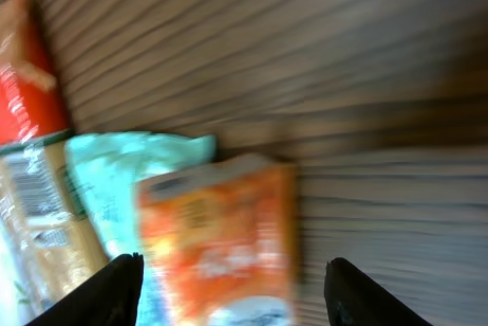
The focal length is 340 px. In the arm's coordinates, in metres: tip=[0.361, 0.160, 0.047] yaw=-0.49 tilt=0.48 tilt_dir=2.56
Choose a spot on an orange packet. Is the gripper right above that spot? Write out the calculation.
Orange packet: at (217, 206)
Spot straight below the gripper: (277, 213)
Gap right in the picture ≈ -0.017 m
Gap up in the picture ≈ 0.007 m
Picture right, in the arm's axes = (cos(yaw), sin(yaw)) = (cos(-0.49), sin(-0.49)) = (0.882, -0.471)
Picture up, in the arm's axes = (-sin(yaw), cos(yaw)) = (0.471, 0.882)
Move = gap right · picture right + gap up · picture up = -0.017 · (0.882, -0.471) + 0.007 · (0.471, 0.882) = (-0.012, 0.014) m
Goal = tip + move = (0.361, 0.160) + (-0.012, 0.014) = (0.349, 0.174) m
Length of the move = √((-0.012)² + 0.014²) = 0.018 m
Lined up (within 0.02 m)? 0.018 < 0.02, so yes
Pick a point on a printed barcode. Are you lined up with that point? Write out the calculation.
Printed barcode: at (33, 180)
Spot straight below the gripper: (277, 213)
Gap right in the picture ≈ -0.140 m
Gap up in the picture ≈ -0.019 m (measured parallel to the ground, though from here the point appears above the landing spot)
Picture right, in the arm's axes = (cos(yaw), sin(yaw)) = (cos(-0.49), sin(-0.49)) = (0.882, -0.471)
Picture up, in the arm's axes = (-sin(yaw), cos(yaw)) = (0.471, 0.882)
Move = gap right · picture right + gap up · picture up = -0.140 · (0.882, -0.471) + (-0.019) · (0.471, 0.882) = (-0.132, 0.049) m
Goal = tip + move = (0.361, 0.160) + (-0.132, 0.049) = (0.229, 0.209) m
Length of the move = √((-0.132)² + 0.049²) = 0.141 m
Lined up (within 0.02 m)? 0.141 ≥ 0.02, so no
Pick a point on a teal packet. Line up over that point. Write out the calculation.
Teal packet: at (113, 160)
Spot straight below the gripper: (277, 213)
Gap right in the picture ≈ -0.083 m
Gap up in the picture ≈ 0.002 m
Picture right, in the arm's axes = (cos(yaw), sin(yaw)) = (cos(-0.49), sin(-0.49)) = (0.882, -0.471)
Picture up, in the arm's axes = (-sin(yaw), cos(yaw)) = (0.471, 0.882)
Move = gap right · picture right + gap up · picture up = -0.083 · (0.882, -0.471) + 0.002 · (0.471, 0.882) = (-0.072, 0.041) m
Goal = tip + move = (0.361, 0.160) + (-0.072, 0.041) = (0.289, 0.201) m
Length of the move = √((-0.072)² + 0.041²) = 0.083 m
Lined up to begin with (within 0.02 m)? 0.083 ≥ 0.02, so no
